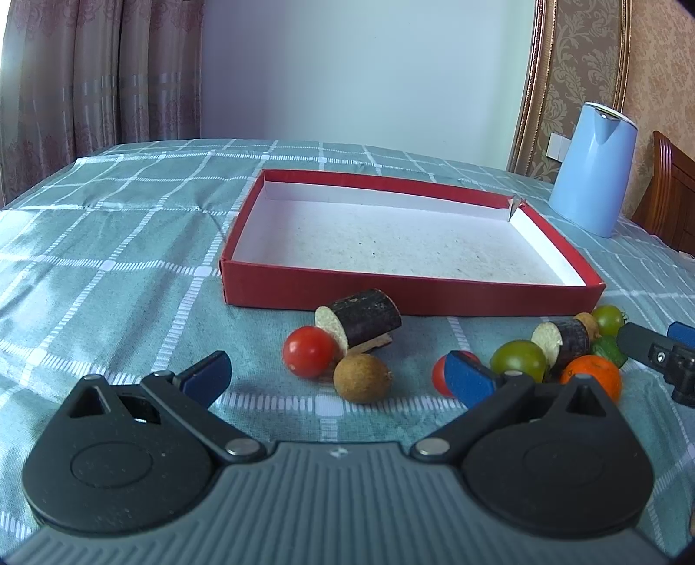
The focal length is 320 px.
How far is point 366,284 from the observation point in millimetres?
196

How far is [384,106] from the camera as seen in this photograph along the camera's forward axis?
1039 millimetres

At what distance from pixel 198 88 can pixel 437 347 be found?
1367mm

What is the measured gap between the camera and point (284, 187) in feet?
1.13

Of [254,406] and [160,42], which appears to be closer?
[254,406]

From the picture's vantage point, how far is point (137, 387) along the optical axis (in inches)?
3.24

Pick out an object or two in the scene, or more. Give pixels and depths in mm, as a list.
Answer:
- tablecloth (109, 278): 204 mm
- kettle (593, 170): 416 mm
- tray (408, 296): 205 mm
- fruits (362, 377): 145 mm
- red tomato (309, 351): 157 mm

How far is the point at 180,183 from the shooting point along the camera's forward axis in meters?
0.37

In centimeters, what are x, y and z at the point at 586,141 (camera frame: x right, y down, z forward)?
(44.1, -23.9, 41.4)

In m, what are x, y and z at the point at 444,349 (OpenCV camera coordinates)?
(0.066, 0.046, 0.193)

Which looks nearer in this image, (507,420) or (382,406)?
(507,420)

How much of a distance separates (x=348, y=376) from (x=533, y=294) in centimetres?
15.9

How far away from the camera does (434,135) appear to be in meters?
1.05

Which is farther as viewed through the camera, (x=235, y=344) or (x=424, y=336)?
(x=424, y=336)

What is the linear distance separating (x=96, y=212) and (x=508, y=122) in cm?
120.4

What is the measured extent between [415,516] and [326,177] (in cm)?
34.4

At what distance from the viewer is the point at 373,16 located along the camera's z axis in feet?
2.82

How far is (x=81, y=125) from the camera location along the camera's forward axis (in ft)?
1.97
